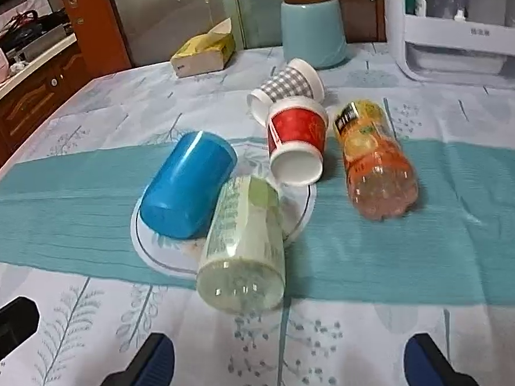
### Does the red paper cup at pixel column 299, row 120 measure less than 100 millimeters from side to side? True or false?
true

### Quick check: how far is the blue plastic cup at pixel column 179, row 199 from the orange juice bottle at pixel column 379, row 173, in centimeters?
17.7 centimeters

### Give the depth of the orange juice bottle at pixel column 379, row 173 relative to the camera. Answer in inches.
11.3 inches

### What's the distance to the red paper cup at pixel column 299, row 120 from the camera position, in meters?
0.348 meters

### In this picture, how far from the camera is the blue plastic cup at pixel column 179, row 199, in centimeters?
30.8 centimeters

